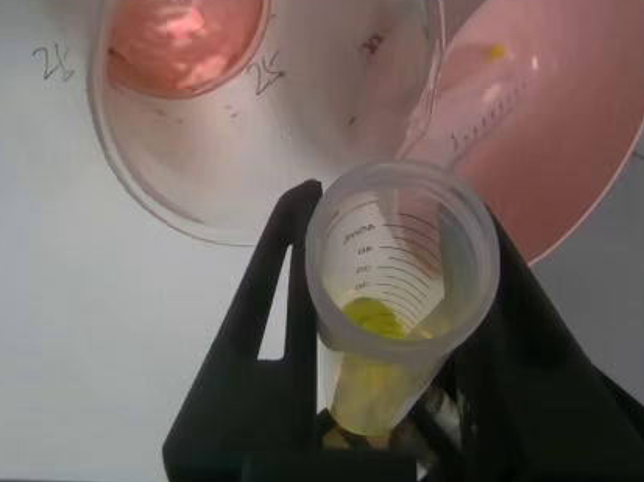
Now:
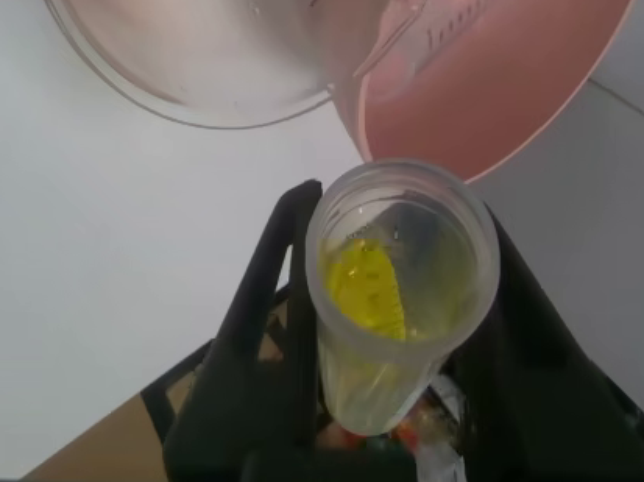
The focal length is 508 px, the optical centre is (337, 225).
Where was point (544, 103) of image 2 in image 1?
[584, 189]
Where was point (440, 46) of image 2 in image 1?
[474, 146]
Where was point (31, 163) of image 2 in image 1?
[109, 285]
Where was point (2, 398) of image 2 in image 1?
out of view
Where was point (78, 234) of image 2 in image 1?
[150, 348]
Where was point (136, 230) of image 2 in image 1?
[202, 340]
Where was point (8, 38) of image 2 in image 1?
[91, 184]
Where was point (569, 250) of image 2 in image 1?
out of view
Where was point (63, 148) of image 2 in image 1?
[135, 271]
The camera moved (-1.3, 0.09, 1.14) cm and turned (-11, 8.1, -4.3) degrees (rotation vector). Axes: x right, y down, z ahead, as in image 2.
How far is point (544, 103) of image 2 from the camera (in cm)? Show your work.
In image 1: (584, 189)
Lens distortion: small
Without the rotation = (584, 189) rotated by (11, -8.1, 4.3) degrees = (511, 109)
Parallax in x = 511 - 544 = -33 px
Pixels from centre = 511 - 337 = 174 px
Depth = (focal length * move right - pixels from centre * move ahead) / parallax = (508 * (-1.3) - 174 * 1.14) / (-33) = (-660.4 - 198.36) / (-33) = -858.76 / (-33) = 26.0 cm
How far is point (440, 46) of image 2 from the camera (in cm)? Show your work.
In image 1: (474, 146)
Lens distortion: small
Without the rotation = (474, 146) rotated by (11, -8.1, 4.3) degrees = (413, 54)
Parallax in x = 413 - 440 = -27 px
Pixels from centre = 413 - 337 = 76 px
Depth = (focal length * move right - pixels from centre * move ahead) / parallax = (508 * (-1.3) - 76 * 1.14) / (-27) = (-660.4 - 86.64) / (-27) = -747.04 / (-27) = 27.7 cm
